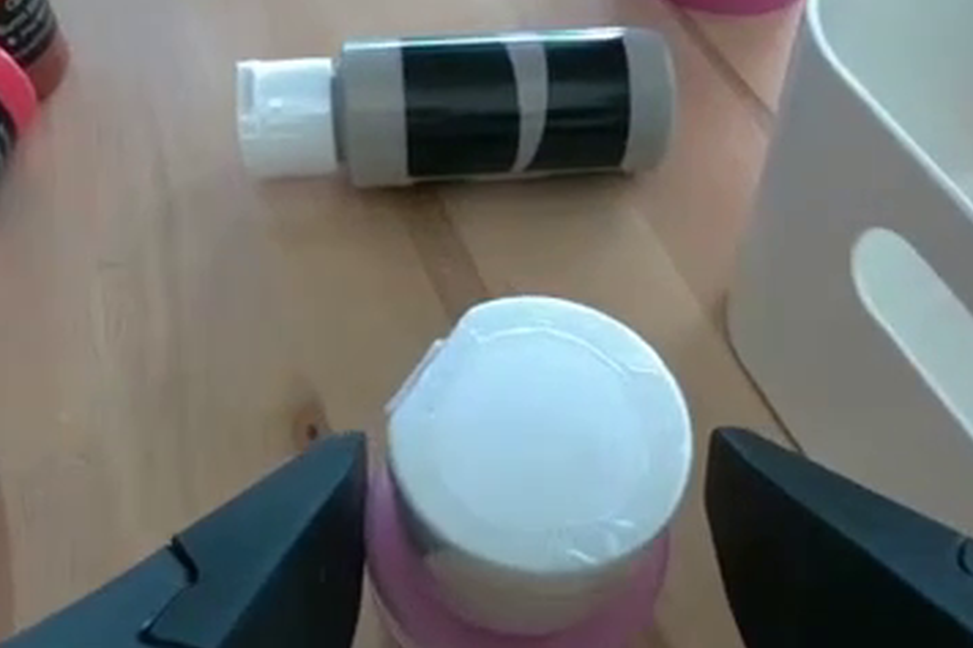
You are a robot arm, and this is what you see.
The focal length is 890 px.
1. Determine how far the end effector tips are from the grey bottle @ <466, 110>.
4 inches.
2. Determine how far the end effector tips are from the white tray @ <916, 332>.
3 inches.
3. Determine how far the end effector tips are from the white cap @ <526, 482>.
1 inch.
